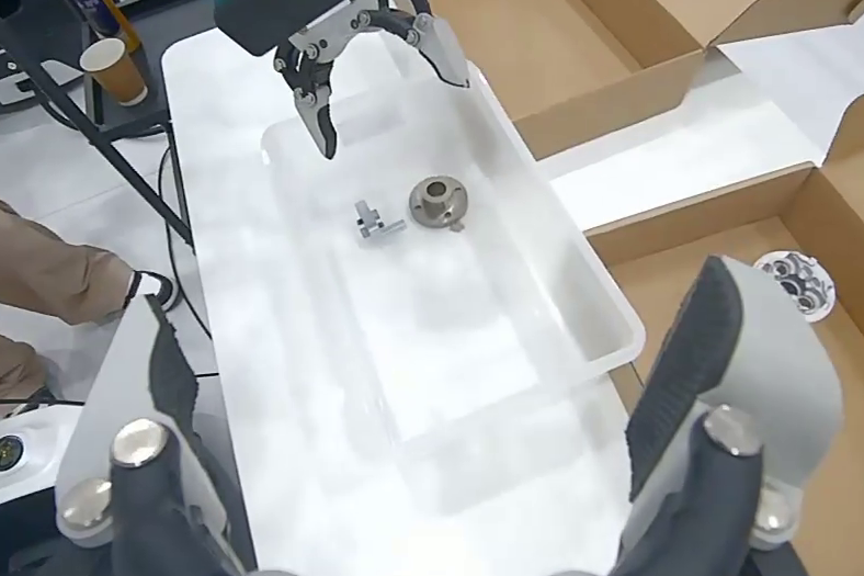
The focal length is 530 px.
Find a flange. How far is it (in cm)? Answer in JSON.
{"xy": [434, 202], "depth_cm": 47.7}
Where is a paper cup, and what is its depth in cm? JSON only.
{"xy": [116, 70], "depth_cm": 81.9}
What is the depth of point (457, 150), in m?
0.519
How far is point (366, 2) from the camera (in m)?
0.351
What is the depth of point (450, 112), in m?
0.513
